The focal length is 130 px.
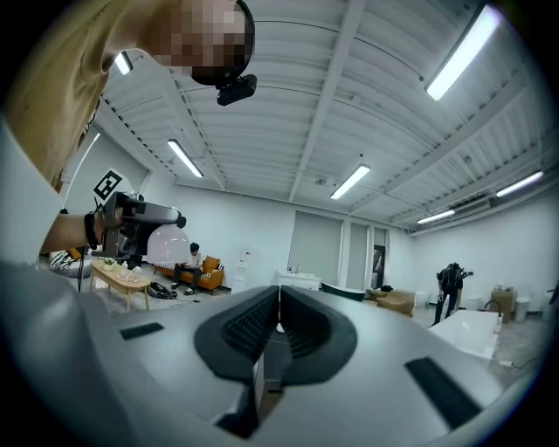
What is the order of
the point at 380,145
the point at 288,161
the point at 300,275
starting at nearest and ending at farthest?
the point at 380,145
the point at 288,161
the point at 300,275

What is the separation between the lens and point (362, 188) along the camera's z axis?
99.10 inches

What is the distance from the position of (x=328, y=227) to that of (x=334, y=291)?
171.7cm

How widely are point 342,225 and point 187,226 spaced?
14.479 feet

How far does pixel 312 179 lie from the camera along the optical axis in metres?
2.637

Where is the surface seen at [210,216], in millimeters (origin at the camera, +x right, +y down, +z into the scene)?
(-1873, -179, 3363)

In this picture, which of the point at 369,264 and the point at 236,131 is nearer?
the point at 236,131

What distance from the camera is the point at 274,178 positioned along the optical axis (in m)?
2.860

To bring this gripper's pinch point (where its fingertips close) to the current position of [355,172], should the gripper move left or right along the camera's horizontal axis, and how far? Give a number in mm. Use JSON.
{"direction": "right", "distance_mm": 1116}

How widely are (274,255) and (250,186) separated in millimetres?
1909

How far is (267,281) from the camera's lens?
3053mm

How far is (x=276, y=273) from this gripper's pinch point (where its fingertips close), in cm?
323.6

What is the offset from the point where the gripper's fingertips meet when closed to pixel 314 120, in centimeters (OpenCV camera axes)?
(40.6, -120.1, 111.2)

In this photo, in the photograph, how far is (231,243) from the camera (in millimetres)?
3238

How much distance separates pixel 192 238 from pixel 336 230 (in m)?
4.020

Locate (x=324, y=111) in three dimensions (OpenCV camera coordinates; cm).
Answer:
(46.9, -115.4, 107.6)

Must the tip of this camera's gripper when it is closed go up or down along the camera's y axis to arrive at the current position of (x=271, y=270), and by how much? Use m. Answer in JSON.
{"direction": "down", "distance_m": 1.093}

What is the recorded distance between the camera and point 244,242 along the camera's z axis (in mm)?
3261

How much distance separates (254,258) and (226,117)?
290.3cm

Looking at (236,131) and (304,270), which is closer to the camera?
(236,131)

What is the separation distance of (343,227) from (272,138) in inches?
118.21

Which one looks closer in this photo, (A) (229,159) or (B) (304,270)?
(A) (229,159)

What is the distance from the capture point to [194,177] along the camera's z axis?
11.147ft

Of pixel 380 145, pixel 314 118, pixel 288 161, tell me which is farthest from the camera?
pixel 288 161

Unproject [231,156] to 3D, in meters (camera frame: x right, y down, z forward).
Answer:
(-0.904, -1.290, 2.312)

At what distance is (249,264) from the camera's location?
10.264 ft

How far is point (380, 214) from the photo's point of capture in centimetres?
341.8
